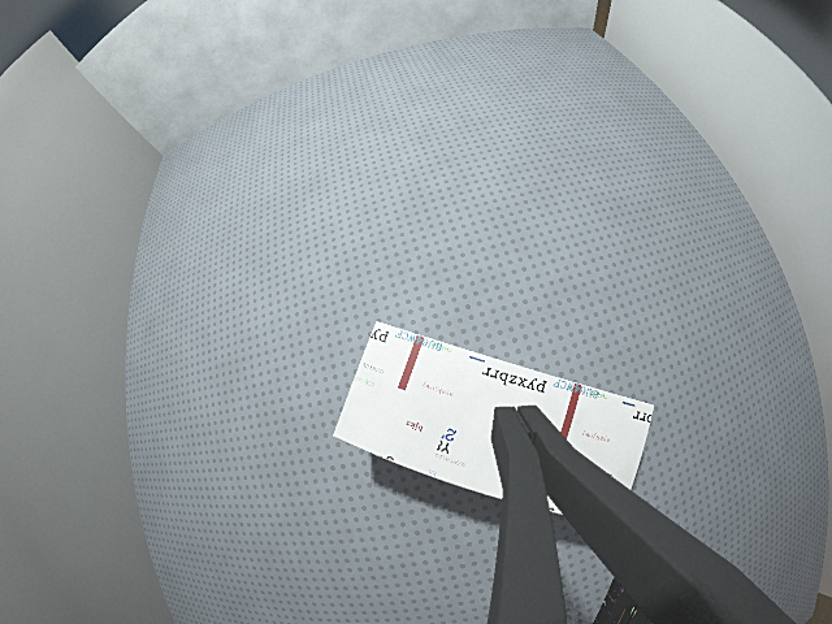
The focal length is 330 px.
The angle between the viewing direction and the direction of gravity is 20 deg.
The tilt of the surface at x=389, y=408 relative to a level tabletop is 0 deg.
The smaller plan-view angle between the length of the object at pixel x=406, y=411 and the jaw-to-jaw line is 19 deg.
